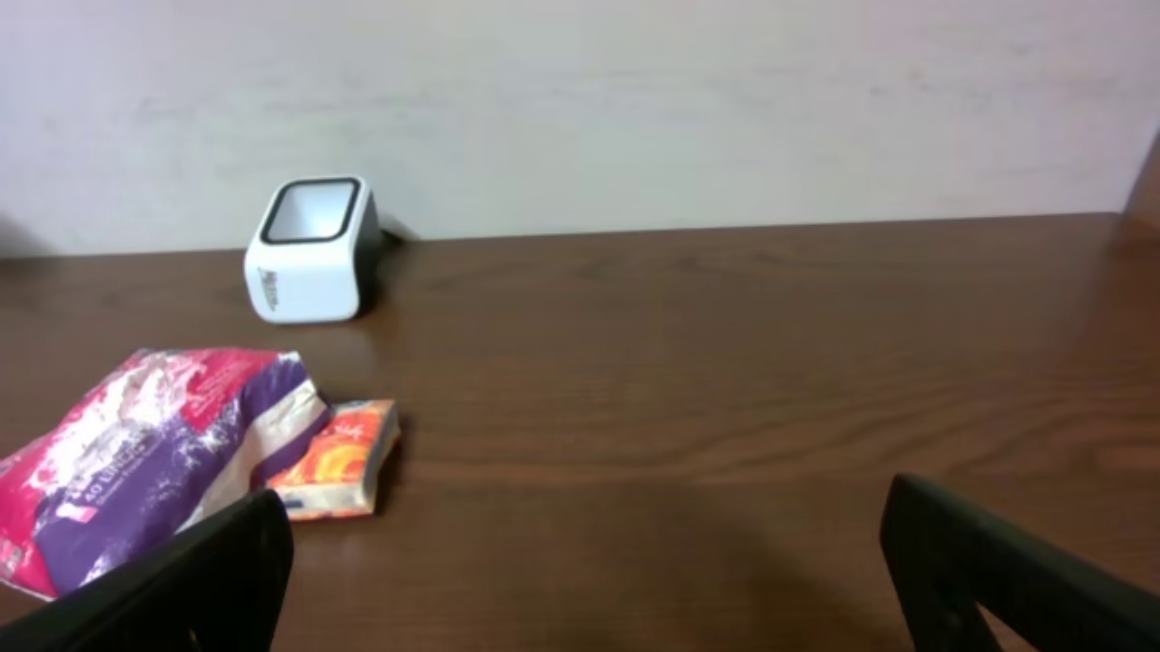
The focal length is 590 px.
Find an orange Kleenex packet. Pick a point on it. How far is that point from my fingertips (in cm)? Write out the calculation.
Where the fingertips would meet: at (573, 539), depth: about 9.5 cm
Orange Kleenex packet: at (328, 486), depth: about 28.9 cm
Forward = object depth - fingertip depth = 28.9 - 9.5 = 19.4 cm
Right of the fingertips: about -12.1 cm
Down from the fingertips: about 4.5 cm
Distance = sqrt(forward^2 + right^2 + down^2) = sqrt(19.4^2 + (-12.1)^2 + 4.5^2) = 23.3 cm
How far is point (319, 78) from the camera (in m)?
0.534
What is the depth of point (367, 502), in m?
0.298
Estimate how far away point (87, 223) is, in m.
0.611
